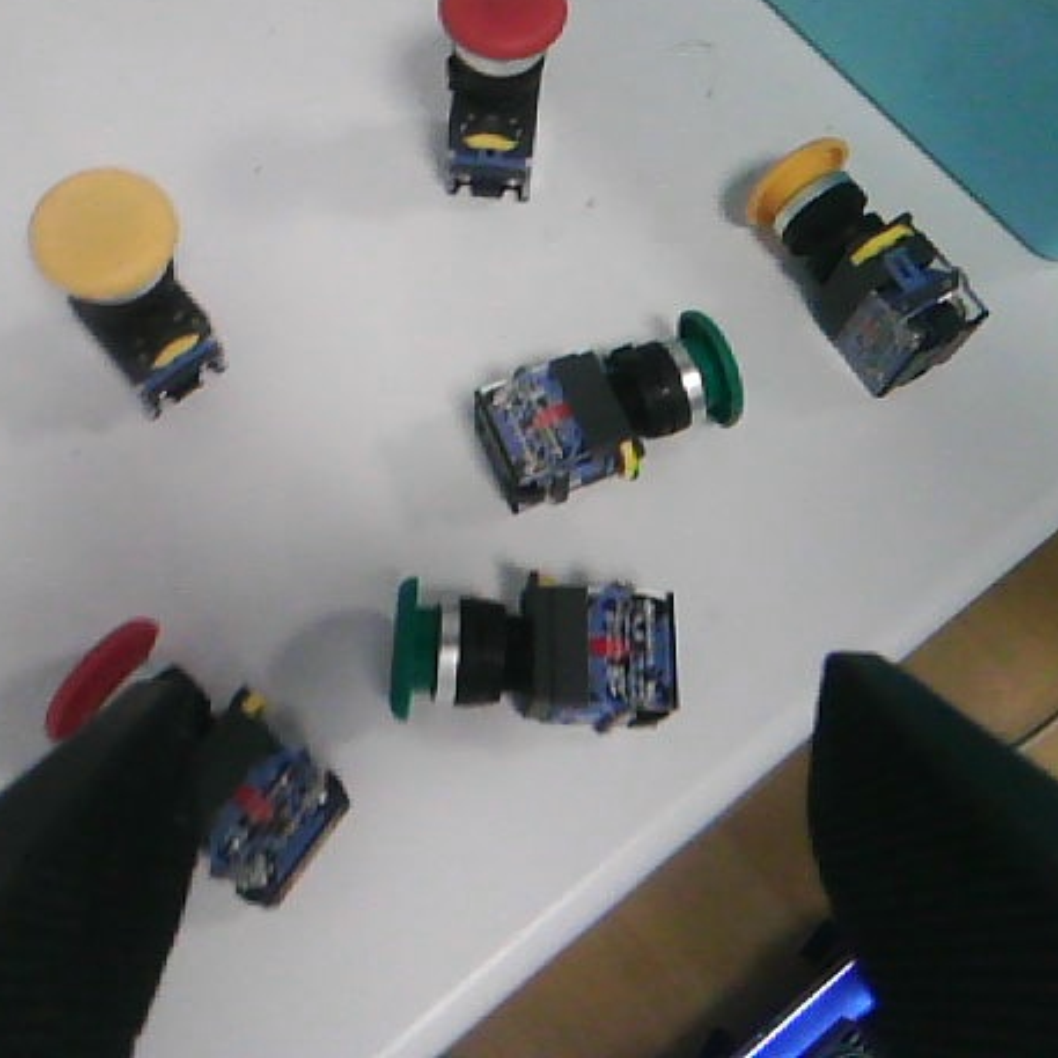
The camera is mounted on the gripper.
If someone said the round yellow-orange switch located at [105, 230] is to the right of the red button located at [503, 5] in this photo, would they be right?
Answer: no
Which way should a wrist camera swing, right or left, to re-center its view from the round yellow-orange switch to the red button located at [503, 5]?
Answer: right
Suppose a haze effect is added that grows stronger toward the bottom of the picture; which of the round yellow-orange switch or the red button located at [503, 5] looks hazier?
Answer: the round yellow-orange switch
